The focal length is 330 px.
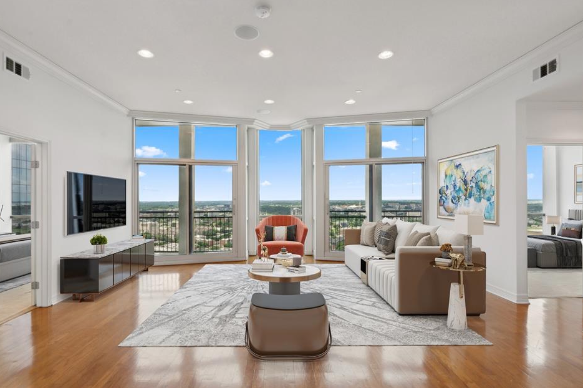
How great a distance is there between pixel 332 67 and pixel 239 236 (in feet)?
12.8

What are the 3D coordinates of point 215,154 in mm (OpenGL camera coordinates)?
(-1572, 813, -6786)

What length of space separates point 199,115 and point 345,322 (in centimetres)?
482

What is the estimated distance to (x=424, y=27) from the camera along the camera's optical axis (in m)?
3.22

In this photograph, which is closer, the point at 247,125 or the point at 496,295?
the point at 496,295

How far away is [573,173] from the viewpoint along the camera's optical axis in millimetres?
7001

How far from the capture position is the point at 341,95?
17.5 feet

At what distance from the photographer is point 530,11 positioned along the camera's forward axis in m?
3.01

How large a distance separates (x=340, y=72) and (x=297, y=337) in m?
3.28

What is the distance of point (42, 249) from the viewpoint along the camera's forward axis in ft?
12.7

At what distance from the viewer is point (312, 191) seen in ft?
24.3

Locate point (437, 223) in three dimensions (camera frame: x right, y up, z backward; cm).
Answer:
(262, -54, -603)

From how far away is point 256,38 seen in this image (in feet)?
11.1

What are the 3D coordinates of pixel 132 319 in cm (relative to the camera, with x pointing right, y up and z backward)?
(-169, -133, -345)

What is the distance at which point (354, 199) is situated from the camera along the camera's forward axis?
688 cm

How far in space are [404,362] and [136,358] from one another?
209cm

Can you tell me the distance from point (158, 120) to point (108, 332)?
437 centimetres

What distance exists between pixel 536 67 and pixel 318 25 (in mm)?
2656

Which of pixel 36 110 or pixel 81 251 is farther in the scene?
pixel 81 251

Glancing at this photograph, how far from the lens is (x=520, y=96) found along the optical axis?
4.11 m

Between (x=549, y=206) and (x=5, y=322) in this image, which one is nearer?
(x=5, y=322)

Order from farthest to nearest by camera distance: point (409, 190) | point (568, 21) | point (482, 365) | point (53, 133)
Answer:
point (409, 190) > point (53, 133) > point (568, 21) > point (482, 365)

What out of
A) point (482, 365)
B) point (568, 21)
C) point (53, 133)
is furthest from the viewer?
point (53, 133)
